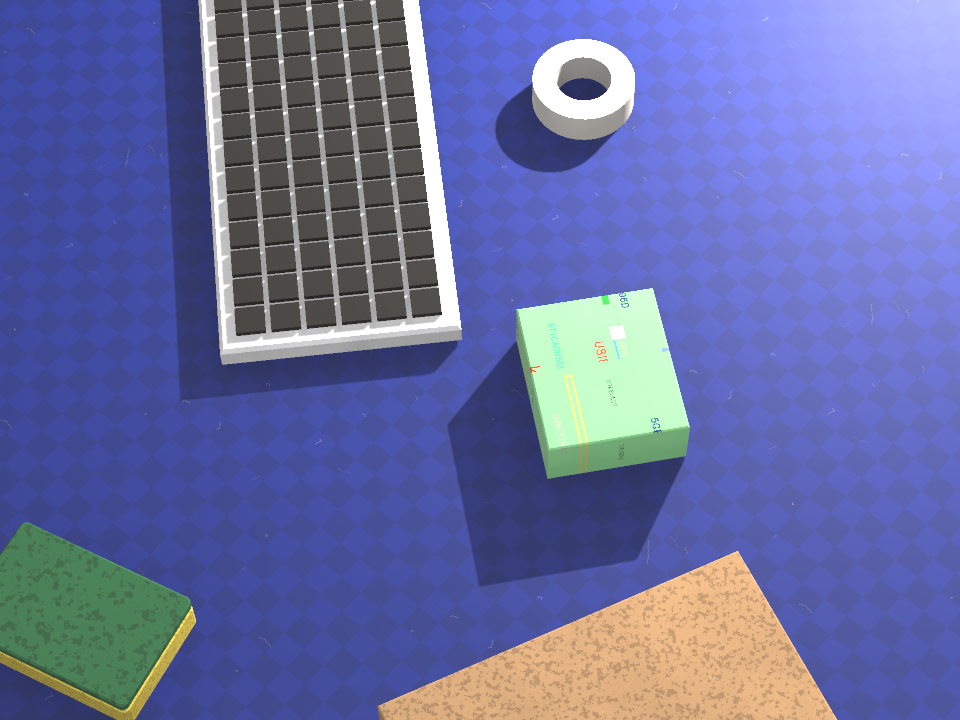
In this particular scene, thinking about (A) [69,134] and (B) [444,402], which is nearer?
(B) [444,402]

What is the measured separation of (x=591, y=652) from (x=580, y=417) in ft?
0.528

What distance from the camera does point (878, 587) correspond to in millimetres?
1123

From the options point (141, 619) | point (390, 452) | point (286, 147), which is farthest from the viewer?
point (286, 147)

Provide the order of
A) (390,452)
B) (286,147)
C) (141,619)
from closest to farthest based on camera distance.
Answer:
(141,619), (390,452), (286,147)

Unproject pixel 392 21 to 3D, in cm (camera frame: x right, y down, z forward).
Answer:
(-5.2, -19.9, 130.8)

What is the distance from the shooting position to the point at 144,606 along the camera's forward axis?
109.6 centimetres

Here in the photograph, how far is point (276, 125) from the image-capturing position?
1264mm

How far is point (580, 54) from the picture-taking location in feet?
4.219

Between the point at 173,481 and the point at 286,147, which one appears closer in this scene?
the point at 173,481

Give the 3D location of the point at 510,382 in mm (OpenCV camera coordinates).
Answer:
(16, 12, 1191)

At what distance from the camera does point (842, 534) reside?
113.9 centimetres

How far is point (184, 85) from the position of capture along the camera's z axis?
4.273ft

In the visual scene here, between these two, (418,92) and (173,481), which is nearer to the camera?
(173,481)

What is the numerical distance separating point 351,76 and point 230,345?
19.3 centimetres

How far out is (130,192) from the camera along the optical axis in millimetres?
1262

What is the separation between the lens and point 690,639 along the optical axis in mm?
1023

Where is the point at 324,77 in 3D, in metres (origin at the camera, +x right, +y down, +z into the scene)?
(-0.090, -0.163, 1.285)

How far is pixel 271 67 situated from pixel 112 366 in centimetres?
20.9

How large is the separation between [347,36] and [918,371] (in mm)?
384

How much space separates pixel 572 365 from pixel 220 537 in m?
0.203

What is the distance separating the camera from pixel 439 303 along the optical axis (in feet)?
3.931

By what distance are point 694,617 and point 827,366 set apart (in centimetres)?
21.9
